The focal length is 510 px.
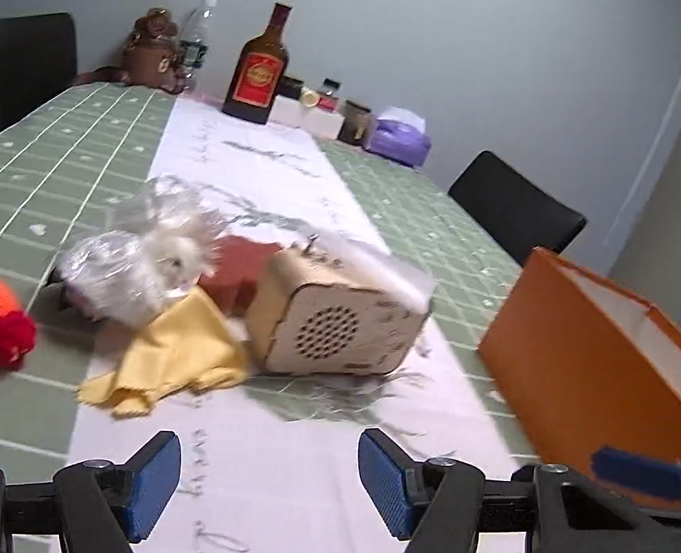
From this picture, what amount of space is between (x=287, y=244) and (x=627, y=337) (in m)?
0.33

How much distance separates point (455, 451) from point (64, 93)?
0.80 m

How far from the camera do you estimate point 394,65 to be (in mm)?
1160

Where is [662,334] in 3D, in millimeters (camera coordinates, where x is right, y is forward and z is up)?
(361, 487, -55)

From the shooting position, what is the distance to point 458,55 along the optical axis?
46.42 inches

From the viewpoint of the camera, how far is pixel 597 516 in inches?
3.11

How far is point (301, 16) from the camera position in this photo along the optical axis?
1052 millimetres

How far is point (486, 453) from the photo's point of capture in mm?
339

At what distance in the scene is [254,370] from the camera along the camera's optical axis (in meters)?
0.32

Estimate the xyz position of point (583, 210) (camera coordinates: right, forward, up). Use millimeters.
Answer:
(779, 1502, 218)

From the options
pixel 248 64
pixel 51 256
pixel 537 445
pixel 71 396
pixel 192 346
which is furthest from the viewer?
pixel 248 64

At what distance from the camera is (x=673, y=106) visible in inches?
54.01

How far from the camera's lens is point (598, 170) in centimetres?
144.1

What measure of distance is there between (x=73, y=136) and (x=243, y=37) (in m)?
0.62

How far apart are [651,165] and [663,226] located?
1.19 m

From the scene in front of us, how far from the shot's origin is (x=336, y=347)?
32.8 cm

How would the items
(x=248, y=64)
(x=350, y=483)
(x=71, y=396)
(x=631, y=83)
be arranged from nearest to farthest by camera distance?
(x=71, y=396), (x=350, y=483), (x=248, y=64), (x=631, y=83)

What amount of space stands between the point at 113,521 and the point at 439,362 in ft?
1.24

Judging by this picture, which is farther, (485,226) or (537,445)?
(485,226)

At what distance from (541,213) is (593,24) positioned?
758 millimetres

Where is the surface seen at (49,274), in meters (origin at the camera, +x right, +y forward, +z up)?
(-0.197, 0.311, 0.005)

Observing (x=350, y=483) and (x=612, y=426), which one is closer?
(x=350, y=483)

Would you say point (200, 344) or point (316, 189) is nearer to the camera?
point (200, 344)
